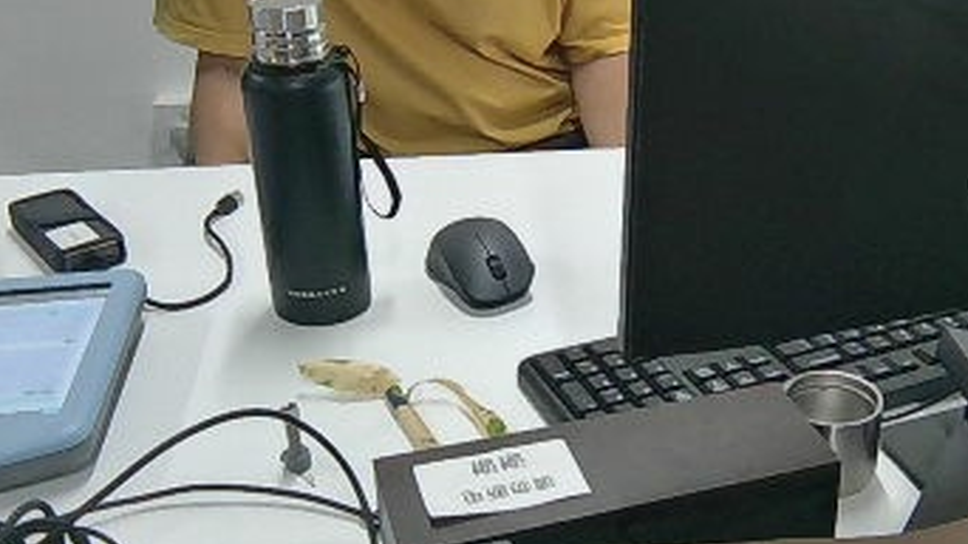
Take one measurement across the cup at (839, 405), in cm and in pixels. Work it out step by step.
Actual size ≈ 6.4 cm
Opposite edges: (821, 371), (873, 469)
Apparent size = √((873 − 821)² + (469 − 371)²) = 111 px
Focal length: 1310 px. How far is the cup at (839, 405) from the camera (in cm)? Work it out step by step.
Distance = focal length × actual size / apparent size = 1310 × 6.4 / 111 = 75.5 cm
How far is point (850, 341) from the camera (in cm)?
85.7
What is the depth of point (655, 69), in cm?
55.0
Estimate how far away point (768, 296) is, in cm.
62.7
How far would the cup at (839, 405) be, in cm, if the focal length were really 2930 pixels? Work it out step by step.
Distance = focal length × actual size / apparent size = 2930 × 6.4 / 111 = 168.9 cm
